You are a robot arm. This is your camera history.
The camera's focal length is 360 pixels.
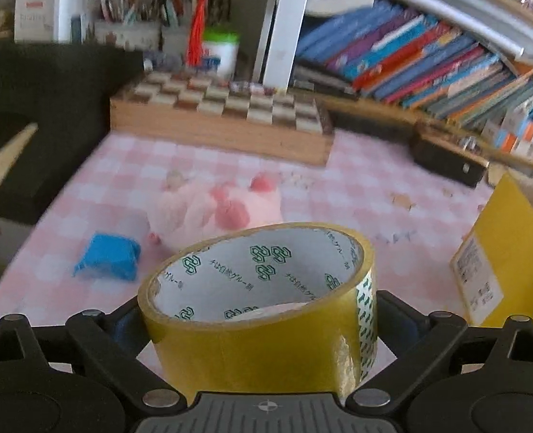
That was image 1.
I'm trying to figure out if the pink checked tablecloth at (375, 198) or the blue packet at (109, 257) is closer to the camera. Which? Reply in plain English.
When the pink checked tablecloth at (375, 198) and the blue packet at (109, 257) are compared by distance to the camera, the closer is the blue packet.
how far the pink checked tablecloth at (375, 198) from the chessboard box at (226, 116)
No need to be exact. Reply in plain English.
The 3D distance between the pink checked tablecloth at (375, 198) and the chessboard box at (226, 116) comes to 21 cm.
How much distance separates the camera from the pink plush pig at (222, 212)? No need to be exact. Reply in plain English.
As far as I can tell, the pink plush pig at (222, 212) is 23 cm from the camera.
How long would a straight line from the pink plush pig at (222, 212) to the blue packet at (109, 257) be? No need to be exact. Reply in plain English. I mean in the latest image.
Measured point to point, the pink plush pig at (222, 212) and the blue packet at (109, 257) are 9 cm apart.
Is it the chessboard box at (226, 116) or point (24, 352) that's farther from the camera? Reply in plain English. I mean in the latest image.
Of the chessboard box at (226, 116) and point (24, 352), the camera is farther from the chessboard box at (226, 116).
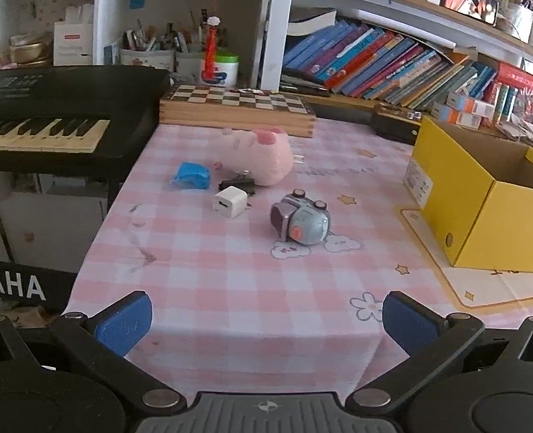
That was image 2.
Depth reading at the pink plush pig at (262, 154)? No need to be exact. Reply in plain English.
As far as I can tell, the pink plush pig at (262, 154) is 43 cm from the camera.
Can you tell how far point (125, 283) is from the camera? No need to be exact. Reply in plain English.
From the lens, point (125, 283) is about 30 cm away.
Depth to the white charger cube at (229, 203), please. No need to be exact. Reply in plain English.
The white charger cube at (229, 203) lies at roughly 39 cm from the camera.
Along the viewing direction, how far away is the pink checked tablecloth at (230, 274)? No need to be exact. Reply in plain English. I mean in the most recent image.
The depth of the pink checked tablecloth at (230, 274) is 33 cm.
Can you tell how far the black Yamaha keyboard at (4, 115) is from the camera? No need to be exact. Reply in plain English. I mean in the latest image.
The camera sees the black Yamaha keyboard at (4, 115) at a depth of 54 cm.
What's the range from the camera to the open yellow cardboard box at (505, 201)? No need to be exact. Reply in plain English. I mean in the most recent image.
The camera's distance to the open yellow cardboard box at (505, 201) comes out to 33 cm.
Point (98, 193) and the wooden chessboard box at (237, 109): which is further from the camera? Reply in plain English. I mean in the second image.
Given point (98, 193) and the wooden chessboard box at (237, 109), the farther one from the lens is point (98, 193).
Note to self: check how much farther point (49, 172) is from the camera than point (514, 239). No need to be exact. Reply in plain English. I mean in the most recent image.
Taking point (514, 239) as the reference, point (49, 172) is farther away by 13 cm.
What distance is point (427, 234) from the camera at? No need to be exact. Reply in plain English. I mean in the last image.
Point (427, 234) is at a depth of 44 cm.
